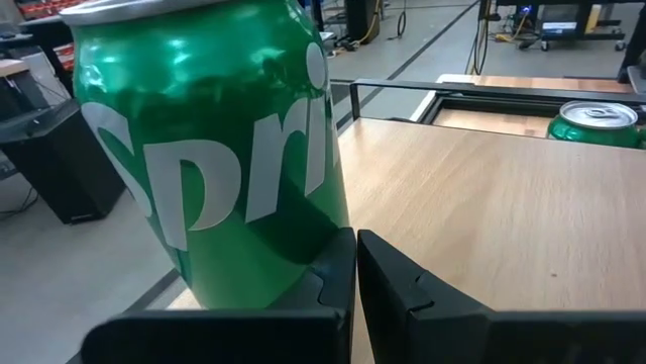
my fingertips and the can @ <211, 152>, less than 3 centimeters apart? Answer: no
